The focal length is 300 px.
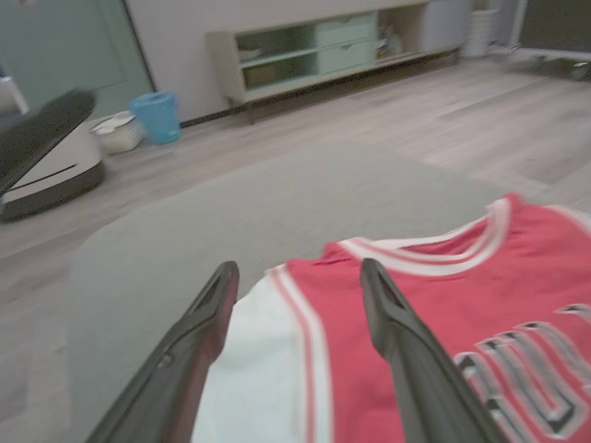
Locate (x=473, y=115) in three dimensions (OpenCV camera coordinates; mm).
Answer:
(913, -542, 1593)

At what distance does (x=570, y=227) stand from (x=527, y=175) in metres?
1.012

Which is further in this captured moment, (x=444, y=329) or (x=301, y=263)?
(x=301, y=263)

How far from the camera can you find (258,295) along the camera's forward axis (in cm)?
25.0

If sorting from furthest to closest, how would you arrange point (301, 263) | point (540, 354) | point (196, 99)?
point (196, 99) > point (301, 263) > point (540, 354)

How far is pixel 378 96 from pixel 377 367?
7.228 ft

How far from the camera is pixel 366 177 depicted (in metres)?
0.418

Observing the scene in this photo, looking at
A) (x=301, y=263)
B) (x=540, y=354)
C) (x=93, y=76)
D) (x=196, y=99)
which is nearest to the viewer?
(x=540, y=354)

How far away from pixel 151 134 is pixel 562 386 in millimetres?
2077

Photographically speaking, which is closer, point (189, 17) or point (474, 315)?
point (474, 315)

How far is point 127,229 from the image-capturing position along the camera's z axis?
420 mm

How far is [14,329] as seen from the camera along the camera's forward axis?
853 mm

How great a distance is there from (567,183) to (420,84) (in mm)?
1483

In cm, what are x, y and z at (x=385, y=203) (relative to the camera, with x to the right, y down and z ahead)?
(10.3, -2.0, 35.1)

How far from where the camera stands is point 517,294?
0.692ft

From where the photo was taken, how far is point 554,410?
15.0cm

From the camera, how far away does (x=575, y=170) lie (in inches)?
41.77

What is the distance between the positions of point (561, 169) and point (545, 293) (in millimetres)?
1181

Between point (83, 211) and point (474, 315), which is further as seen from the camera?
point (83, 211)

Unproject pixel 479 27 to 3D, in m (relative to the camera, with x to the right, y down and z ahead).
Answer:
(1.513, -1.599, 2.568)

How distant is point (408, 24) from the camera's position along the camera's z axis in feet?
7.615

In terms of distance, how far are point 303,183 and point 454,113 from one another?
1.581m

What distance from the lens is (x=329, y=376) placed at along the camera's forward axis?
0.582ft
